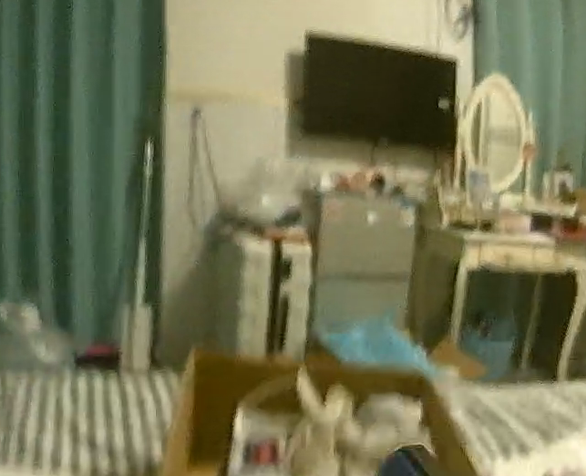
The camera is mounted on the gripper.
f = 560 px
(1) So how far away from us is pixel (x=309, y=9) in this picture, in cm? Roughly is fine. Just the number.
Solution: 226
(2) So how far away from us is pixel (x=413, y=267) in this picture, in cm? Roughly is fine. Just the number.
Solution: 232
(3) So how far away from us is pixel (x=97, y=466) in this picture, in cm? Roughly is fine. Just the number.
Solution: 46
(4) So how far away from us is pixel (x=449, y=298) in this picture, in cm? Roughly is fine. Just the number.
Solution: 223
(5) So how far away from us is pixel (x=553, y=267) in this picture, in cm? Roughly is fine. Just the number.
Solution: 224
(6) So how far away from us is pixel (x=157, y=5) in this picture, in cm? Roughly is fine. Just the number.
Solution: 213
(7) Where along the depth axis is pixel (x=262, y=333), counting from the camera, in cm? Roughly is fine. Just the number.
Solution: 196
